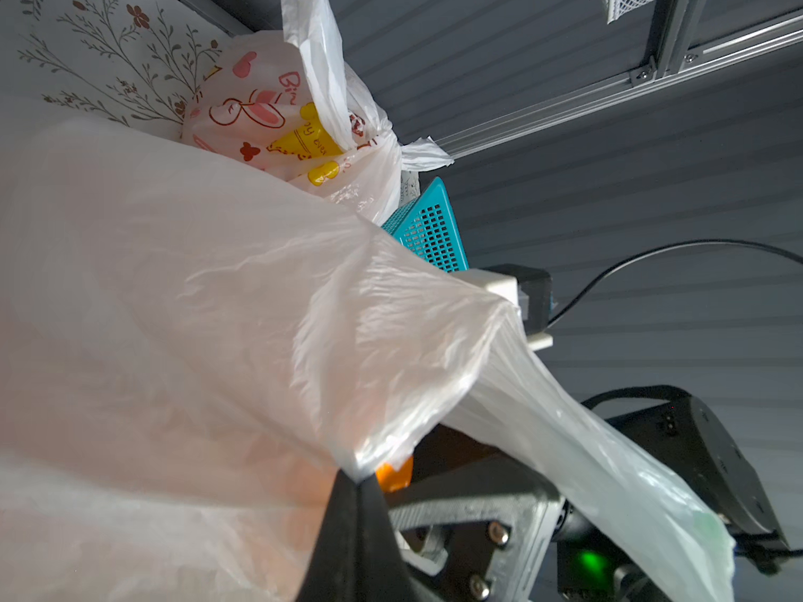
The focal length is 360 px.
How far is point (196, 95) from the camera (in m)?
0.342
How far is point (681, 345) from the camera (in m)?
0.584
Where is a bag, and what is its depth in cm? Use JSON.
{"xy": [284, 113], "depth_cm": 31.2}
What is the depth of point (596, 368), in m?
0.648
